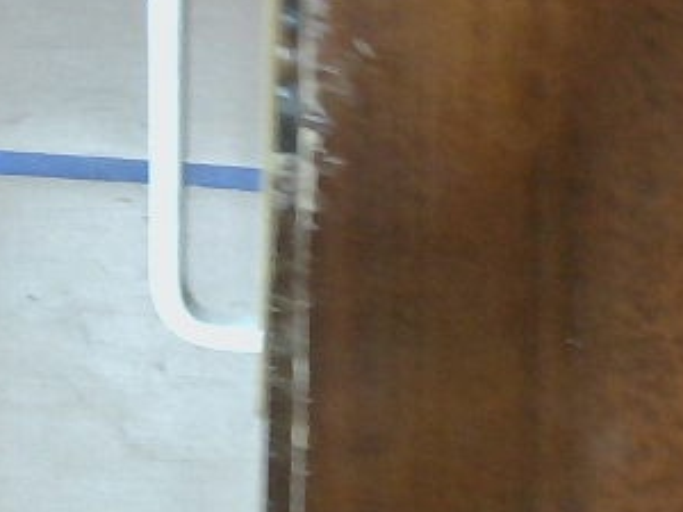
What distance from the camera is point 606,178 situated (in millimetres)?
237

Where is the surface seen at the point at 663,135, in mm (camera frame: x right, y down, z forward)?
(71, -27, 236)

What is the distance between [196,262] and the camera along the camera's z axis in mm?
447

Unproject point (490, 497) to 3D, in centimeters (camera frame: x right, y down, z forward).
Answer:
(3.6, 5.8, 25.4)

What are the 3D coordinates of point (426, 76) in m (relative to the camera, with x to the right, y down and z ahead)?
(0.019, -0.039, 0.230)

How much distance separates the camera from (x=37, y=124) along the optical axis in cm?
43.2

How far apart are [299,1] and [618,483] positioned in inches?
5.34

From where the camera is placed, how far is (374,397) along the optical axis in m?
0.247

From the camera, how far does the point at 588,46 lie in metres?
0.230

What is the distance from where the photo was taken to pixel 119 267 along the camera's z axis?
44.6cm

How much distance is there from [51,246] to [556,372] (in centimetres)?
26.3

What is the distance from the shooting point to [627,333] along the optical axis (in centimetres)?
24.6

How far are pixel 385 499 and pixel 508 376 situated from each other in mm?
42

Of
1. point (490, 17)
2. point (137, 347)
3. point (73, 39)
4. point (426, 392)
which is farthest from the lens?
point (137, 347)

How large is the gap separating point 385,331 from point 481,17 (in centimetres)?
7.3

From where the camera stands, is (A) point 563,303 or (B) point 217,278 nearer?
(A) point 563,303

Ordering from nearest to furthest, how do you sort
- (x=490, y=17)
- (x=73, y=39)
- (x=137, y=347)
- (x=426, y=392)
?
(x=490, y=17) → (x=426, y=392) → (x=73, y=39) → (x=137, y=347)

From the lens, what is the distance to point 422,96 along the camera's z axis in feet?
0.758

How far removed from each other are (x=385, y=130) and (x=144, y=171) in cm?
22.5

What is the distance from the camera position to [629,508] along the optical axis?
256 millimetres

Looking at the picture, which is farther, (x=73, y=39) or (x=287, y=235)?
(x=73, y=39)

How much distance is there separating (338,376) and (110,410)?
24.1 cm

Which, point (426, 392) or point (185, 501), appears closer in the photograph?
point (426, 392)
